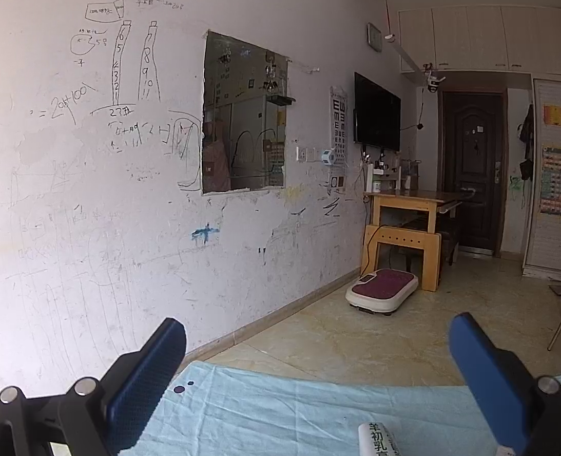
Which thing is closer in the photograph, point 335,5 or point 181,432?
point 181,432

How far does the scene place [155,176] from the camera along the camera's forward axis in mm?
1166

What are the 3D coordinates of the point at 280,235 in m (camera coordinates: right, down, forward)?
(0.000, 0.042, 1.786)

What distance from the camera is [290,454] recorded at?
0.181 m

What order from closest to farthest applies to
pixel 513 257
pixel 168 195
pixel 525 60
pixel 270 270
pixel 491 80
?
pixel 168 195 → pixel 270 270 → pixel 525 60 → pixel 491 80 → pixel 513 257

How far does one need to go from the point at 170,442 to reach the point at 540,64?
11.497ft

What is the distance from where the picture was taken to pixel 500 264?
109.44 inches

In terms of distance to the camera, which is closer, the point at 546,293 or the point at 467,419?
the point at 467,419

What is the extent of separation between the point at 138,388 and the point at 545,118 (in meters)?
3.367

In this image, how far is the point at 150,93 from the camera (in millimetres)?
1082

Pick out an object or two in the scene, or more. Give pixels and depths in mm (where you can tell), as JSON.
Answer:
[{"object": "purple-topped scale", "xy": [382, 290], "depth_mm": 1978}, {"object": "scribbled white wall", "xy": [56, 166], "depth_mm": 857}, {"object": "light blue cloth", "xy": [271, 424], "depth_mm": 211}, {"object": "mirror", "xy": [243, 120]}]

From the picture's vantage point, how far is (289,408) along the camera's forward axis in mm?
230

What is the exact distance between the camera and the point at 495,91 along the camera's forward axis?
2671 mm

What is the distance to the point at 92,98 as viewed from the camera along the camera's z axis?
2.991 ft

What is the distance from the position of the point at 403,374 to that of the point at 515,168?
2.755m

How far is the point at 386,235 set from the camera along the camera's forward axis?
2.428 metres

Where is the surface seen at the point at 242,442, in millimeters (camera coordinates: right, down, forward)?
(-32, 156, 192)

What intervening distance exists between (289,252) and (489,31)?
2.923 m
